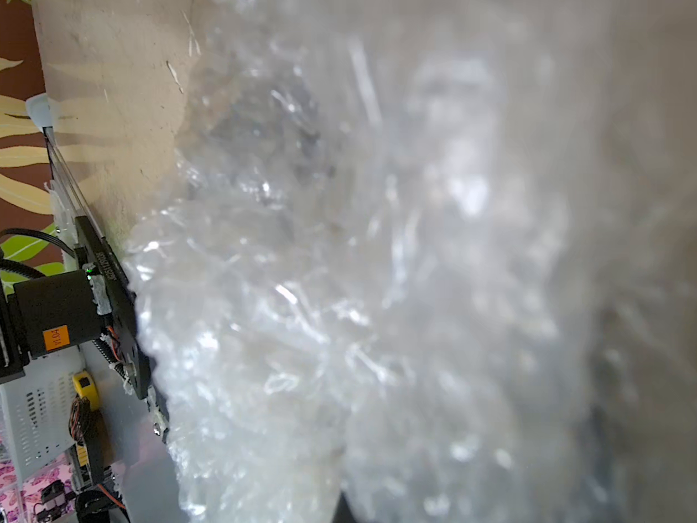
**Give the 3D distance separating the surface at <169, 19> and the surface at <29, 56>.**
0.474 meters.

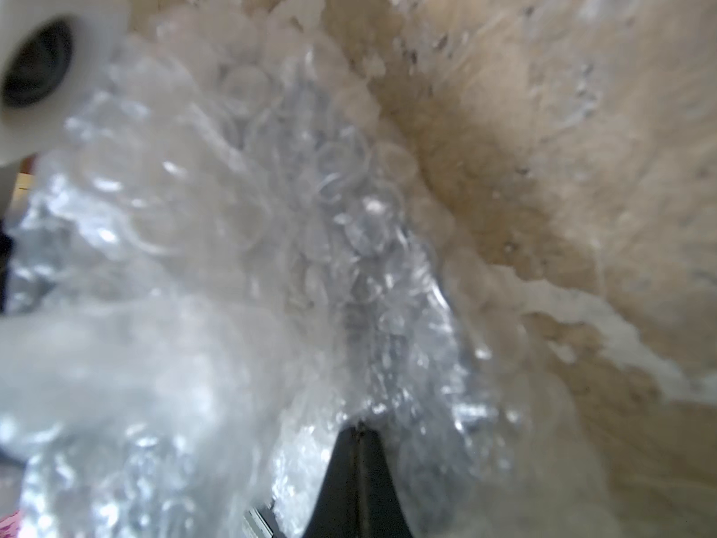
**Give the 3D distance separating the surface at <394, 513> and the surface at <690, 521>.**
0.052 meters.

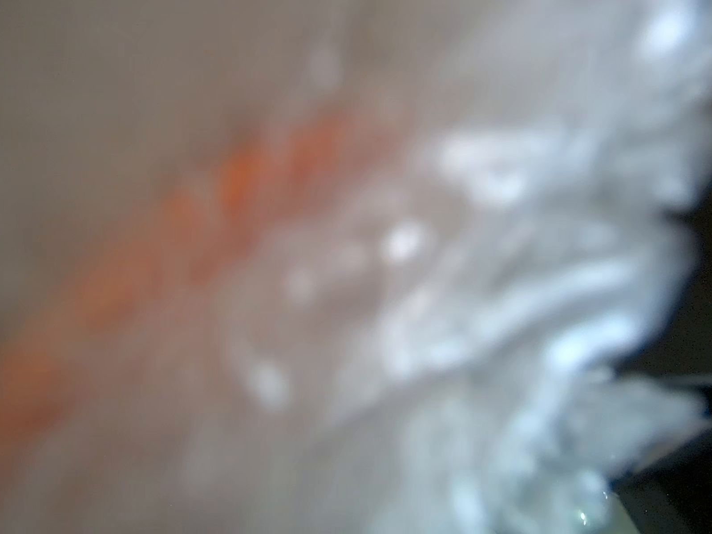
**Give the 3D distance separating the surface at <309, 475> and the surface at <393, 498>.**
0.023 meters.

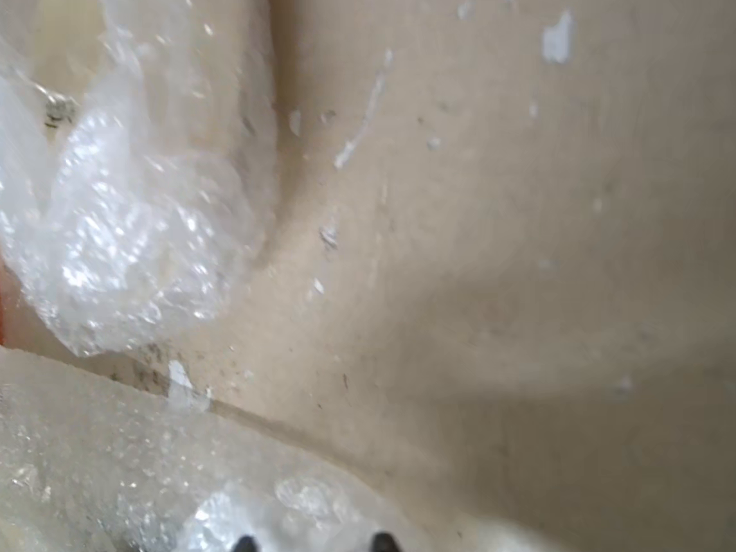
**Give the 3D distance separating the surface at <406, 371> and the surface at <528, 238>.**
0.042 meters.

